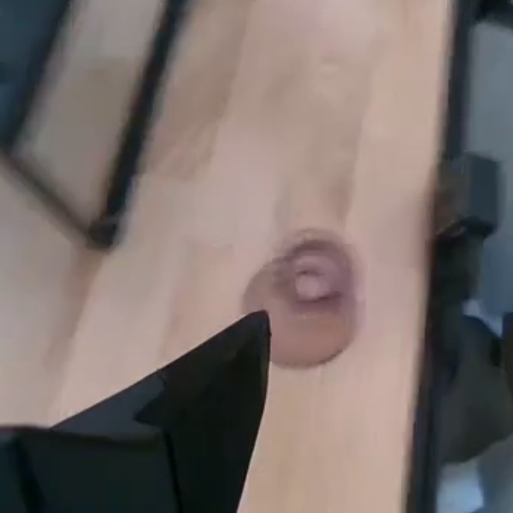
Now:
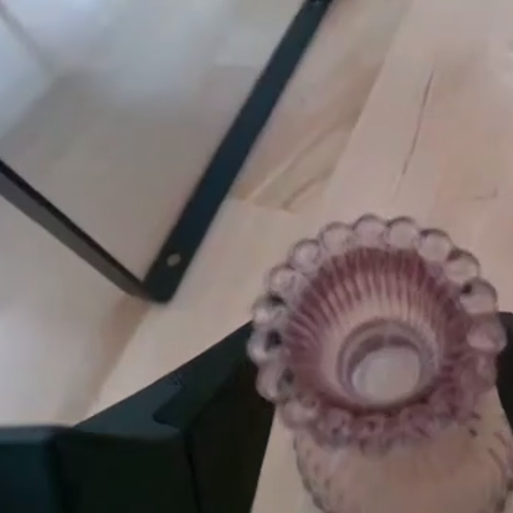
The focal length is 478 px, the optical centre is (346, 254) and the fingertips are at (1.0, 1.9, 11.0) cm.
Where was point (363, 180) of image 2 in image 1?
[236, 159]
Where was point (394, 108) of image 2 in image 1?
[248, 106]
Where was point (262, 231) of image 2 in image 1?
[175, 199]
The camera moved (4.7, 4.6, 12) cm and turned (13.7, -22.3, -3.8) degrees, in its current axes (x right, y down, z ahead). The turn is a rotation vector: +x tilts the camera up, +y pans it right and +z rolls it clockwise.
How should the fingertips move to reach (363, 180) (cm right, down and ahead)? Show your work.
In image 1: (236, 159)
Lens distortion: small
Corrected for the turn = (236, 159) rotated by (-13.7, 22.3, 3.8) degrees = (428, 276)
Parallax in y = 276 - 180 = 96 px
Pixels from centre = 276 - 254 = 22 px
Depth = (focal length × move down - pixels from centre × move ahead) / parallax = (478 × 4.6 - 22 × 12) / 96 = (2198.8 - 264) / 96 = 1934.8 / 96 = 20.2 cm
Right of the camera = (x - centre x) × depth / focal length = (363 - 346) × 20.2 / 478 = 0.7 cm
Down from the camera = (y - centre y) × depth / focal length = (180 - 254) × 20.2 / 478 = -3.1 cm
From the fingertips = (right, down, depth) - fingertips = (0.7, -3.1, 20.2) - (1.0, 1.9, 11.0) = (-0.3, -5.0, 9.2) cm
Would closing now pinch that exact spot? no
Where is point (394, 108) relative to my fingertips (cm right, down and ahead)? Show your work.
In image 1: (248, 106)
Lens distortion: small
Corrected for the turn = (248, 106) rotated by (-13.7, 22.3, 3.8) degrees = (443, 226)
Parallax in y = 226 - 108 = 118 px
Pixels from centre = 226 - 254 = -28 px
Depth = (focal length × move down - pixels from centre × move ahead) / parallax = (478 × 4.6 - (-28) × 12) / 118 = (2198.8 - (-336)) / 118 = 2534.8 / 118 = 21.5 cm
Right of the camera = (x - centre x) × depth / focal length = (394 - 346) × 21.5 / 478 = 2.2 cm
Down from the camera = (y - centre y) × depth / focal length = (108 - 254) × 21.5 / 478 = -6.6 cm
From the fingertips = (right, down, depth) - fingertips = (2.2, -6.6, 21.5) - (1.0, 1.9, 11.0) = (1.2, -8.5, 10.5) cm
Would closing now pinch that exact spot? no
